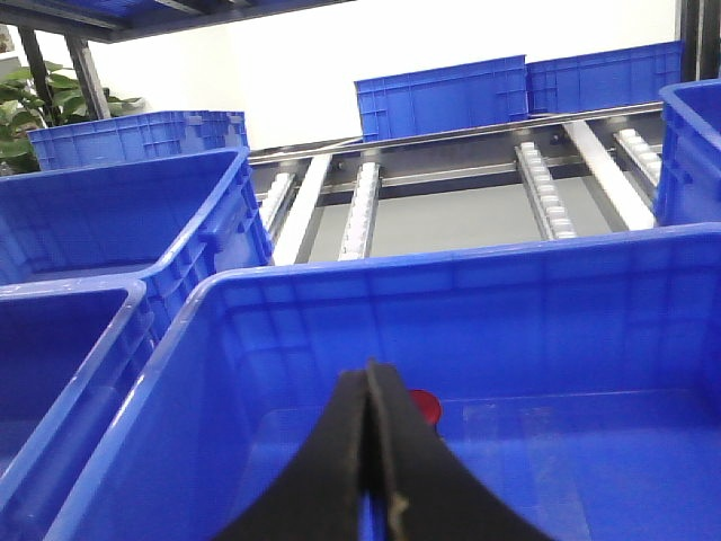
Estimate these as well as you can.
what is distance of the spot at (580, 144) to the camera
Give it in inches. 37.8
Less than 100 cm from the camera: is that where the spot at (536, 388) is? Yes
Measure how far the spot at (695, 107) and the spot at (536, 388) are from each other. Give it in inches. 16.8
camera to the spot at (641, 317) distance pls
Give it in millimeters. 454
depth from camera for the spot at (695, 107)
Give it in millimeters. 679
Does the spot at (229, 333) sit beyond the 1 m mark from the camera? No
